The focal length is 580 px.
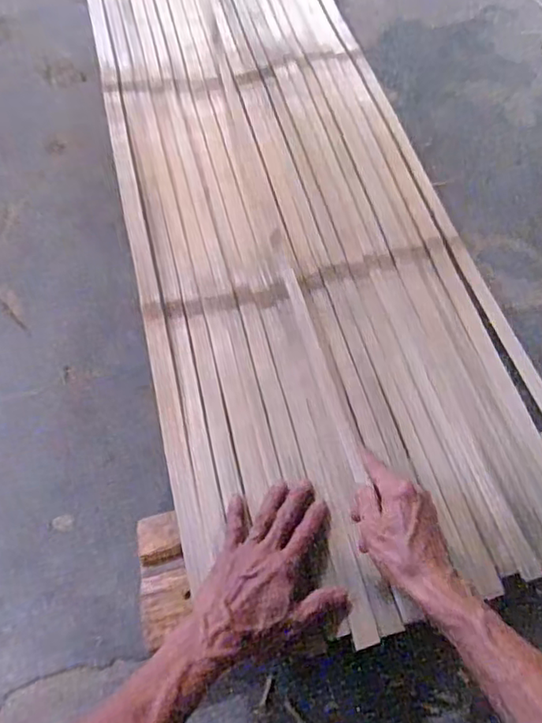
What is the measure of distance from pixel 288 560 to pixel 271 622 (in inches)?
1.94

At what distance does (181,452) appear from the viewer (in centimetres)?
59.0

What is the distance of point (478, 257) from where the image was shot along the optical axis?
718 millimetres

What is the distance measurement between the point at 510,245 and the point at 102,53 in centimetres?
67.6

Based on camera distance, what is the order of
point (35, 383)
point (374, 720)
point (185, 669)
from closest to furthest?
point (185, 669) < point (374, 720) < point (35, 383)

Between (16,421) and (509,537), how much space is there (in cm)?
51.5

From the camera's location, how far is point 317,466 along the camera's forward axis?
0.567 meters

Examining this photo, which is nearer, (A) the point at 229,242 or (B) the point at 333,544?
(B) the point at 333,544

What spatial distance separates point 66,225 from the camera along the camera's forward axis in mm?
773

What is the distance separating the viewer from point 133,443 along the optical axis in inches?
25.56

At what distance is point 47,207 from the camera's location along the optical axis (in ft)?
2.579

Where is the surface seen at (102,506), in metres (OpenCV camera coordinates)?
(-0.164, 0.145, 0.618)

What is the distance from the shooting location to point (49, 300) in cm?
73.7

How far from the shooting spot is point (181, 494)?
567 mm

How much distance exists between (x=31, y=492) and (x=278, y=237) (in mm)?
368

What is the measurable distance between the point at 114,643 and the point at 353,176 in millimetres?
601

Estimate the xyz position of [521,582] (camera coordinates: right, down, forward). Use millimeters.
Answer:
(227, 197, 498)

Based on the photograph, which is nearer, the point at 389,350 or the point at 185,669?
the point at 185,669

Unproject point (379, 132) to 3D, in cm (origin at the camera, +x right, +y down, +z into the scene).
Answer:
(15.9, -32.5, 79.7)

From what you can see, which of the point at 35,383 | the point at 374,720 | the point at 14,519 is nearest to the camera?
the point at 374,720

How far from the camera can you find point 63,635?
568 mm

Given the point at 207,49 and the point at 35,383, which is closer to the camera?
the point at 35,383

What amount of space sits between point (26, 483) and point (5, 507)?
28mm
